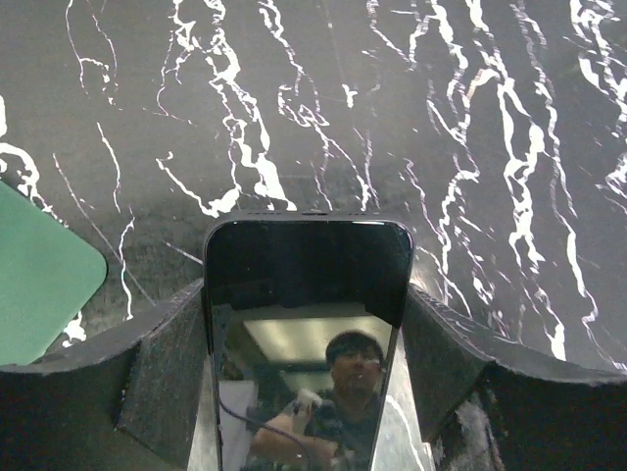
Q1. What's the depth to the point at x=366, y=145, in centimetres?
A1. That's 26.5 cm.

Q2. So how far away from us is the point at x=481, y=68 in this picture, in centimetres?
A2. The point at x=481, y=68 sits about 29.6 cm away.

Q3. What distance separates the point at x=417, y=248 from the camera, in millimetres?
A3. 267 mm, roughly.

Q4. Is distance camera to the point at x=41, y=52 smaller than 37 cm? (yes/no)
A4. yes

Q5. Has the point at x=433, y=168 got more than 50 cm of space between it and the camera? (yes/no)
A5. no

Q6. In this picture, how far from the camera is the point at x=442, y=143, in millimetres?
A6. The depth is 280 mm.

